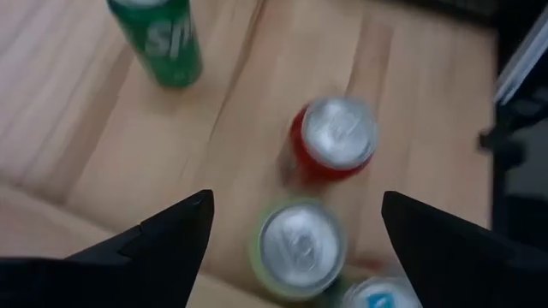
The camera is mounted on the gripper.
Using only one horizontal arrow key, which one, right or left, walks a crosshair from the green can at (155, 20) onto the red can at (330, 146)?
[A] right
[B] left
A
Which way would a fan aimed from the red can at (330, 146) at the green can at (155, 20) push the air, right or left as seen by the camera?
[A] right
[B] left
B
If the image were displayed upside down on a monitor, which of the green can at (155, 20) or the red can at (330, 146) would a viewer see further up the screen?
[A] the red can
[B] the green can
A
